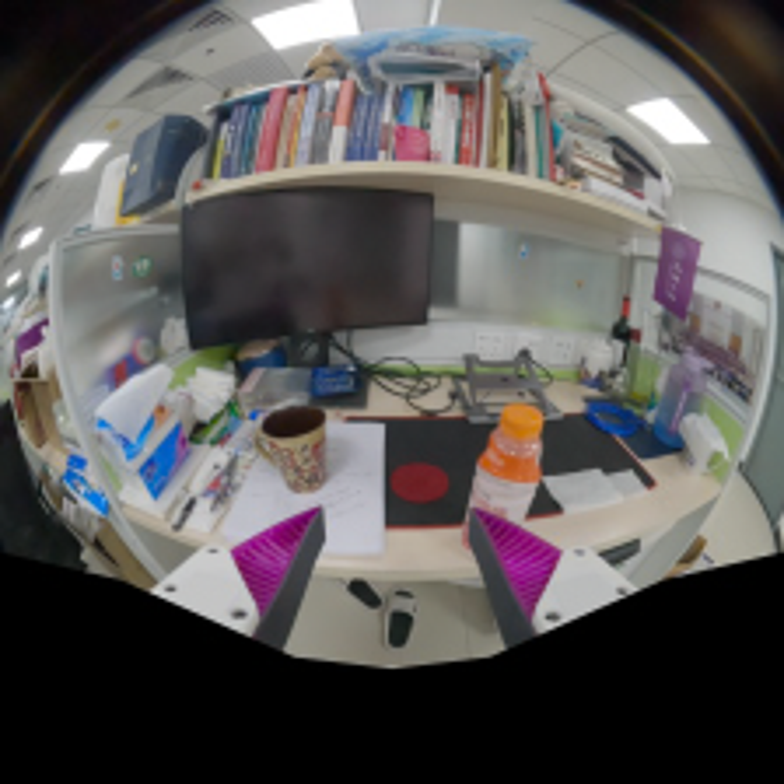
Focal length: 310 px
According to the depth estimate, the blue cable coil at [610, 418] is 60 cm from the camera.
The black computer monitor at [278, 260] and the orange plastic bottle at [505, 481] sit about 57 cm from each other.
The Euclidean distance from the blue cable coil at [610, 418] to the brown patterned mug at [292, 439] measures 69 cm.
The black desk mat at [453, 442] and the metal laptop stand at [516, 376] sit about 31 cm from each other.
